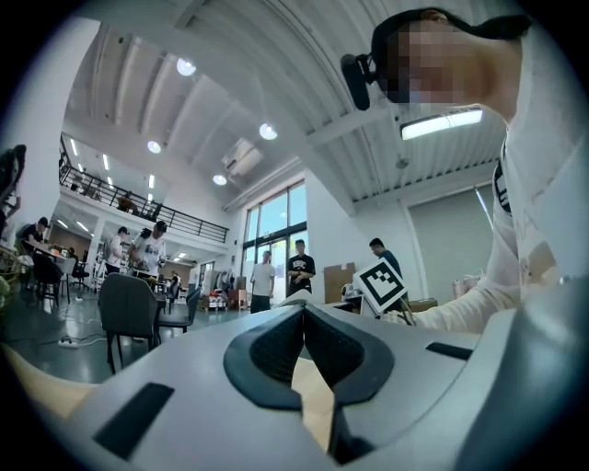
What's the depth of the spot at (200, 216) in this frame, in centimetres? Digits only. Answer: 526.1
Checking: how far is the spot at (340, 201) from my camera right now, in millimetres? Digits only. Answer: 2680
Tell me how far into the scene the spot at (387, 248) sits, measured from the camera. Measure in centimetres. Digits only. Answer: 253.8
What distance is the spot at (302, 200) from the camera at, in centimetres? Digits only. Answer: 451.1
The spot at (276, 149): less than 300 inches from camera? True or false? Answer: true
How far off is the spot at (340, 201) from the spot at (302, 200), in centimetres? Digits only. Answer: 202.7
